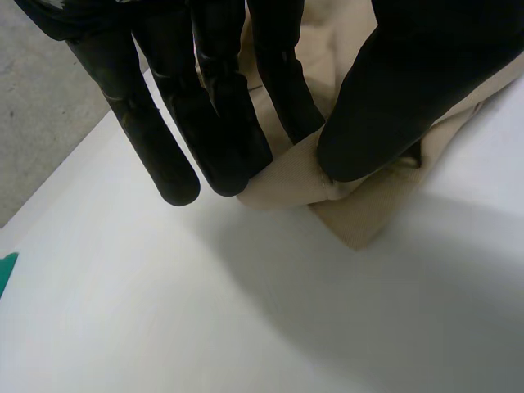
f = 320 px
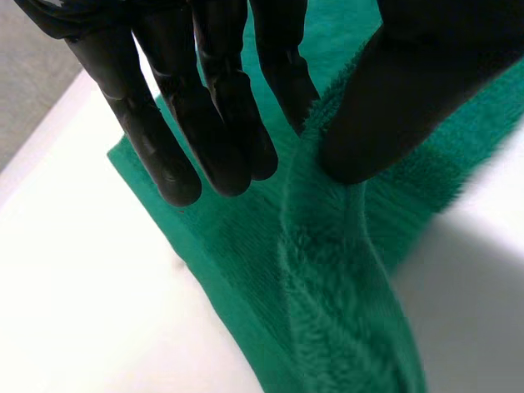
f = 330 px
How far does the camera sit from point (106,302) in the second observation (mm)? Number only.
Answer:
265
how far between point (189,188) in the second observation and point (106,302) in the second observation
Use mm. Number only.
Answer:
192
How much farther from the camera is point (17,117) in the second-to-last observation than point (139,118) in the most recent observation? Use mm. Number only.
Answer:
384
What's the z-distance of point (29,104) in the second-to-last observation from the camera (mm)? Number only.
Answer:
515
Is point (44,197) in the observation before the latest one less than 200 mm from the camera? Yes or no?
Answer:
No.
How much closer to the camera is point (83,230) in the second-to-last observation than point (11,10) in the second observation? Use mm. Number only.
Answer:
231
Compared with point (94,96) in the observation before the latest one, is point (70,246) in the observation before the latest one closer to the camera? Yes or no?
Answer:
Yes.
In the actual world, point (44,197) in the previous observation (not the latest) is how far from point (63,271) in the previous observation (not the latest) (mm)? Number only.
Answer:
268
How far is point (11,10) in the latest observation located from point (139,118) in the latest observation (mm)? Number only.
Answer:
610
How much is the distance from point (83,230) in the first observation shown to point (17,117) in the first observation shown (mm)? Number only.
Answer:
342
